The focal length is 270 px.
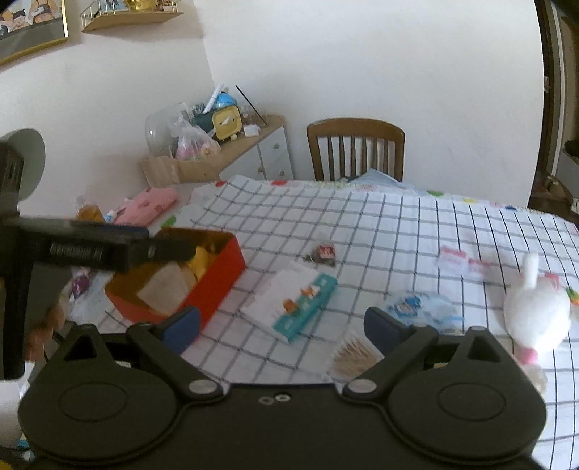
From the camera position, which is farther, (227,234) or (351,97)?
(351,97)

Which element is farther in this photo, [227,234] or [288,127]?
[288,127]

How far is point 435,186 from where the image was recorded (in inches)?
44.22

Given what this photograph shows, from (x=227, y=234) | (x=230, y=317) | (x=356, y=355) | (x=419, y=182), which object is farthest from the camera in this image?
(x=419, y=182)

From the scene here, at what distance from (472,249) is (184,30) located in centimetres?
140.0

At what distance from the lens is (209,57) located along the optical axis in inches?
42.89

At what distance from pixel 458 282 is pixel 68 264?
1.420ft

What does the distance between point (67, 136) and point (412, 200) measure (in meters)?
0.98

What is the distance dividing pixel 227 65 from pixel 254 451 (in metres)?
1.44

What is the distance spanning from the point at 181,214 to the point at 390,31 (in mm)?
1060

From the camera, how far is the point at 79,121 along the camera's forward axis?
61.0 cm

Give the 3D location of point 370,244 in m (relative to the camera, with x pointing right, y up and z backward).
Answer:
(0.143, 0.004, -0.436)

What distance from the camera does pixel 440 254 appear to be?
0.38 m

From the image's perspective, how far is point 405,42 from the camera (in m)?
0.78

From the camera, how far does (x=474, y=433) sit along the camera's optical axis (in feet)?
0.11

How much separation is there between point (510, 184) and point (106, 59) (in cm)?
178.5

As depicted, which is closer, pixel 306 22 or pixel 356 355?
pixel 356 355

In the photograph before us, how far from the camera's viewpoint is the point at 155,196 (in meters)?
0.73

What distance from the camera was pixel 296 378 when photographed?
27.8cm

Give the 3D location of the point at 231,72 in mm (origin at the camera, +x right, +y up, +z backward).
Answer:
(-263, 868, -1120)

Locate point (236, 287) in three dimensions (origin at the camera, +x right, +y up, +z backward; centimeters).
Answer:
(-7.6, -6.4, -41.7)

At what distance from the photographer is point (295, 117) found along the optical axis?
118.1cm

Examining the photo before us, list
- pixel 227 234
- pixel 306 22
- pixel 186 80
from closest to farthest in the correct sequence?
pixel 227 234 → pixel 306 22 → pixel 186 80
